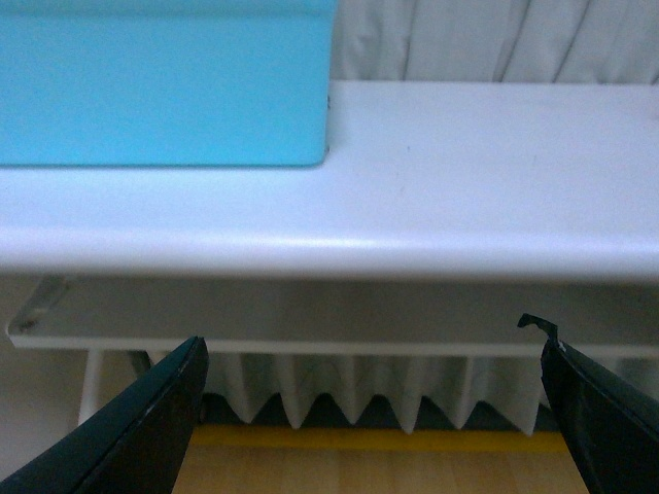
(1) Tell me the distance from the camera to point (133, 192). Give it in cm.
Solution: It's roughly 29.0 centimeters from the lens.
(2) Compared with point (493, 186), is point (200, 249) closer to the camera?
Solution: Yes.
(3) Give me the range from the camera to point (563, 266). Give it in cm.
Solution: It's roughly 25.0 centimeters from the lens.
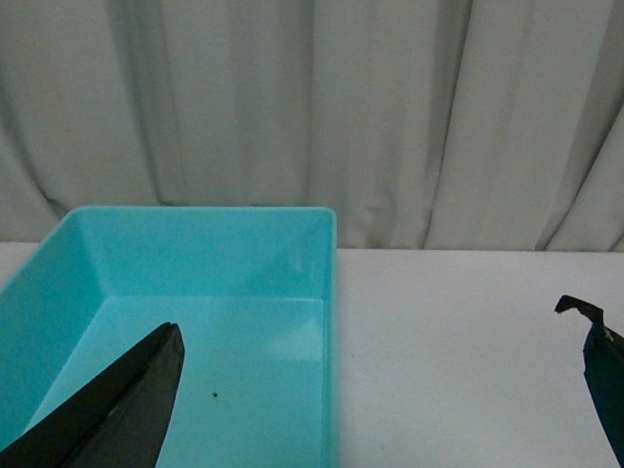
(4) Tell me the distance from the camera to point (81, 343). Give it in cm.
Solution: It's roughly 45.4 centimeters from the lens.
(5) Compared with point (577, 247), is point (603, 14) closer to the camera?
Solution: Yes.
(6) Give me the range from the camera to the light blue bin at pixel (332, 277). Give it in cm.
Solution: It's roughly 38.1 centimeters from the lens.
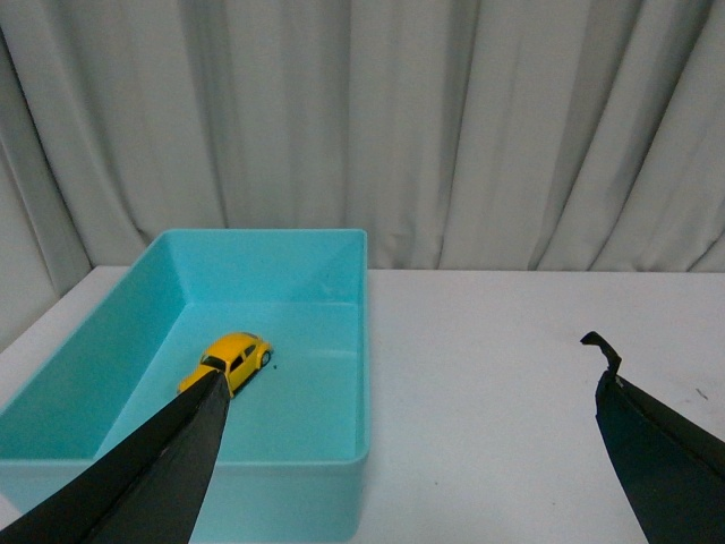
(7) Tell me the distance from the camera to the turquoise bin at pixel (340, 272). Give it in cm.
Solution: It's roughly 55.7 centimeters from the lens.
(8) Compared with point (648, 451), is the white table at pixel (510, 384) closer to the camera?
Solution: No.
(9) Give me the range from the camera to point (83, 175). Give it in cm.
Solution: It's roughly 51.5 centimeters from the lens.
